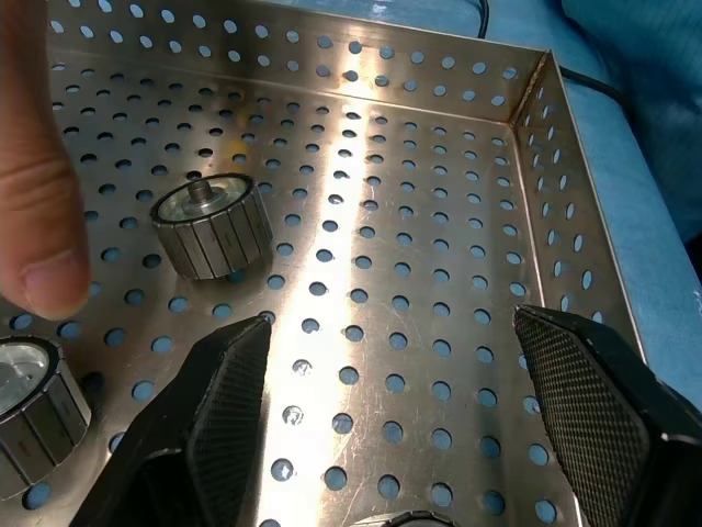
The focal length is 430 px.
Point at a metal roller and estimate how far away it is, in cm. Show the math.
Position in the image: (211, 222)
Opposite edges: (164, 246), (262, 205)
Size in the image = sqrt((262 - 164)**2 + (246 - 205)**2) = 106 px
Physical size ~ 3.3 cm
Distance from the camera = focal length * physical size / size in the image = 430 * 3.3 / 106 = 13.4 cm
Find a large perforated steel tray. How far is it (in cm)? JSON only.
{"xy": [412, 156], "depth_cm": 19.7}
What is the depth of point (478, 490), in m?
0.116
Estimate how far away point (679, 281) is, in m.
0.177
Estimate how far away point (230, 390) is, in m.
0.076
